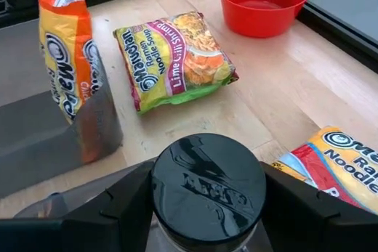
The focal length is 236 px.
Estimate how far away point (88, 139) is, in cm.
20.0
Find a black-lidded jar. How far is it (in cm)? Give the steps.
Location: (208, 194)
Endpoints: (152, 188), (266, 188)
Apparent size = 266 - 152 = 114 px
Physical size ≈ 4.1 cm
Distance = focal length · physical size / apparent size = 236 · 4.1 / 114 = 8.5 cm
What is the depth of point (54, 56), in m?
0.161
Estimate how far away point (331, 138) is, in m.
0.185
